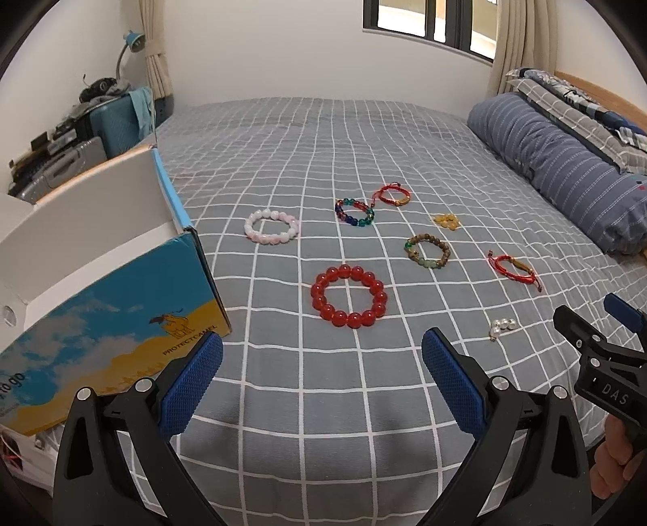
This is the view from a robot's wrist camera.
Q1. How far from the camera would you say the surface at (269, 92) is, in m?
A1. Maybe 0.951 m.

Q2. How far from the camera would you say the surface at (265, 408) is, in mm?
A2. Estimated at 158 mm.

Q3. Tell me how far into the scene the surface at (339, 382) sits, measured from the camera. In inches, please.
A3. About 7.0 in from the camera.

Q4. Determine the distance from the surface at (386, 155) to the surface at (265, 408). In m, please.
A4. Best guess: 0.614 m.

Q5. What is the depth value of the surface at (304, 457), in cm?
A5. Roughly 13.3 cm from the viewpoint.

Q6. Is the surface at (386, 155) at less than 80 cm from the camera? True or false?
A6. True.

